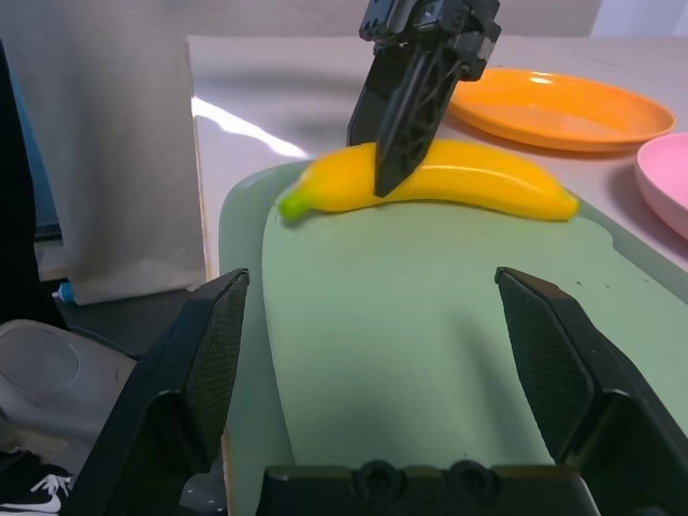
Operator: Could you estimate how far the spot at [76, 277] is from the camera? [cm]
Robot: about 114.0cm
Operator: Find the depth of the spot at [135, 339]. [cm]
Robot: about 114.1cm
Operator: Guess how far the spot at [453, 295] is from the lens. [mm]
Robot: about 194mm
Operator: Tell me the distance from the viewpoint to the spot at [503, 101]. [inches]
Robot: about 16.2in
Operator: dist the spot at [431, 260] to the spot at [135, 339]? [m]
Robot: about 1.123m
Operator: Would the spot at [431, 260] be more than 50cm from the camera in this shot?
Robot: no
